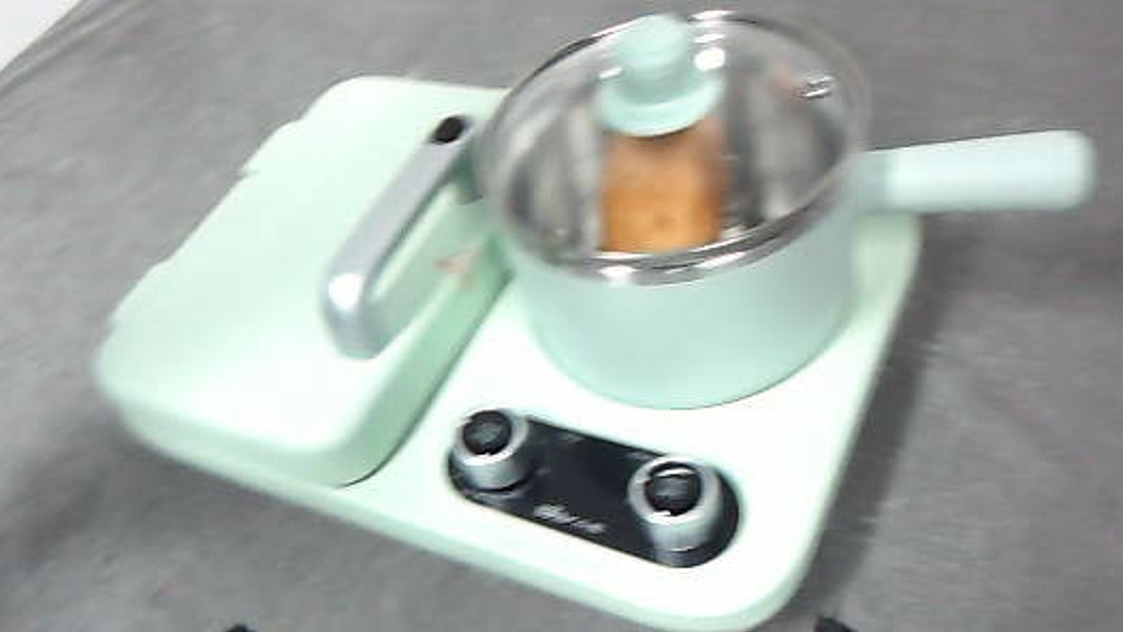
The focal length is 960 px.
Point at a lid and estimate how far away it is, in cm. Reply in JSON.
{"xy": [784, 95], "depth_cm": 40.3}
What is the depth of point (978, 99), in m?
0.579
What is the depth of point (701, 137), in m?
0.392
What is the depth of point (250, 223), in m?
0.522
